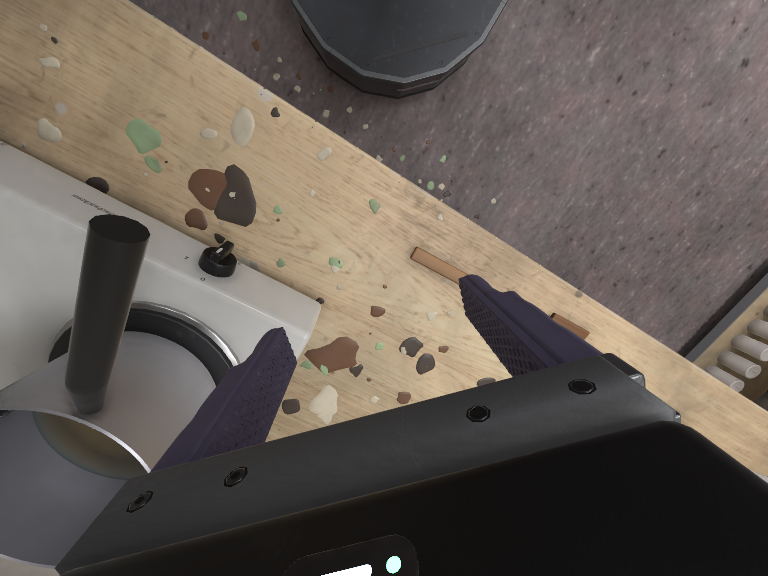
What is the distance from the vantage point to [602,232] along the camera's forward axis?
1.31 m

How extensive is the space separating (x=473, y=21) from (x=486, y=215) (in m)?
0.60

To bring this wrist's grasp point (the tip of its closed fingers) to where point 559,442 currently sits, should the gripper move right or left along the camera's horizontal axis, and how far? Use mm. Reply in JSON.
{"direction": "right", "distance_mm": 34}

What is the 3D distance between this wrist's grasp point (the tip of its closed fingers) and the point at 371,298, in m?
0.21

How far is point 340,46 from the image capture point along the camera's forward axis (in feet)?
2.75

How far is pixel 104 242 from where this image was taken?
14.0 cm

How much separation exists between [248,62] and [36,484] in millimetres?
1182

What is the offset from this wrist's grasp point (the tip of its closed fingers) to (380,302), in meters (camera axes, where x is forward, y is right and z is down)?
(0.218, 0.000, -0.001)

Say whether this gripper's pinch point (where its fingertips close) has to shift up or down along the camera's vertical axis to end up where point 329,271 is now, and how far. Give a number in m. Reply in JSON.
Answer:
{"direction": "up", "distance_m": 0.038}

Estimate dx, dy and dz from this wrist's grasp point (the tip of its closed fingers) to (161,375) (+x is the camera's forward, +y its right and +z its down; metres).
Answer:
(0.085, -0.178, 0.053)

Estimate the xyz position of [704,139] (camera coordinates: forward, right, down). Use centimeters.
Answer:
(121.6, 118.6, -55.0)

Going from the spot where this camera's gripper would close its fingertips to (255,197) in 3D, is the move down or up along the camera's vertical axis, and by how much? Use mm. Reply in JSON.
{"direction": "up", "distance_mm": 116}

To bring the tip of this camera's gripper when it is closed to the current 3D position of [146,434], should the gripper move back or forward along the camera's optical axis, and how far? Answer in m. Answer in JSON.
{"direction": "forward", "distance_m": 0.045}

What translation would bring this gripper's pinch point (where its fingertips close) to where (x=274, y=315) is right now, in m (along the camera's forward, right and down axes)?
(0.140, -0.103, 0.008)

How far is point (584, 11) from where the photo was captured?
1058mm

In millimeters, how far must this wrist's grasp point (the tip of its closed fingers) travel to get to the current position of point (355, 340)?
240

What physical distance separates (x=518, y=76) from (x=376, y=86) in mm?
518

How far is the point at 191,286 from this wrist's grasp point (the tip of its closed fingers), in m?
0.21

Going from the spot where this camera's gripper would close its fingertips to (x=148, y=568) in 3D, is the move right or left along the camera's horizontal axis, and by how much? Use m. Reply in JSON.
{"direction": "left", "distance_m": 0.032}

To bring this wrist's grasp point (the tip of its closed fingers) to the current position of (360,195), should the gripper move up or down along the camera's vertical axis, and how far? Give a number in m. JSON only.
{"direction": "up", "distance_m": 0.120}
